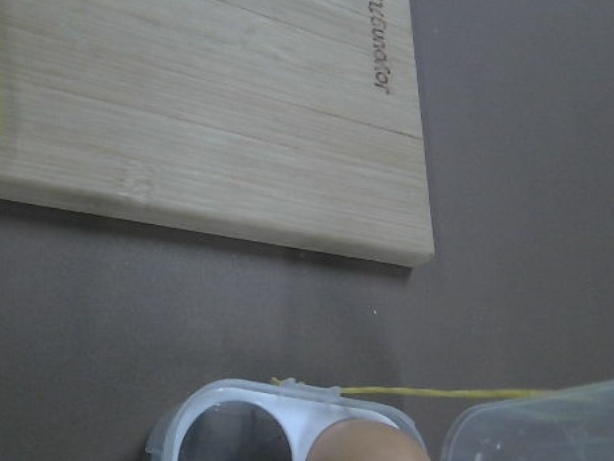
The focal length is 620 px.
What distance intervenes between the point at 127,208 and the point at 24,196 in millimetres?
36

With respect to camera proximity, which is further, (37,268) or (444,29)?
(444,29)

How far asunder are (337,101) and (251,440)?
6.34 inches

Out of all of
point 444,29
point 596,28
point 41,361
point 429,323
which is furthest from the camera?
point 596,28

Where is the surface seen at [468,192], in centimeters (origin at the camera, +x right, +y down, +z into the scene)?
(8.7, -2.0, 34.5)

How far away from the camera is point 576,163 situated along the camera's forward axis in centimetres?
40.2

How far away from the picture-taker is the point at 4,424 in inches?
7.75

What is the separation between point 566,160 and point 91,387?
317 millimetres

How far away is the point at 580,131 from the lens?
0.417m

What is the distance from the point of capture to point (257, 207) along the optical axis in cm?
25.7

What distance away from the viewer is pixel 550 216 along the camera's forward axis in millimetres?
372

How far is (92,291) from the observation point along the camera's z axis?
0.227 metres

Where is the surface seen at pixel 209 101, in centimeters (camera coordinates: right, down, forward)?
(-4.1, -5.4, 26.4)

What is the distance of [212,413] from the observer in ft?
0.739

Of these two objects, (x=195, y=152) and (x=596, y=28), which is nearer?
(x=195, y=152)

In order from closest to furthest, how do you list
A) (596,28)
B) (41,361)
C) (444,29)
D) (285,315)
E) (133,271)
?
(41,361) < (133,271) < (285,315) < (444,29) < (596,28)

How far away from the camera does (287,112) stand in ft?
0.927

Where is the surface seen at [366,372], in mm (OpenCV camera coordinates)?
(26, 62, 272)

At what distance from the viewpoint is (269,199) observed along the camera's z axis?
26.1 cm

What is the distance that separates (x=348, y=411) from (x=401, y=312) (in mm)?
81

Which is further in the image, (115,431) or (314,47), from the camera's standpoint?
(314,47)

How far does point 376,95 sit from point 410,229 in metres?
0.071

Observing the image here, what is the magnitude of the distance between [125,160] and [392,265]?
0.135m
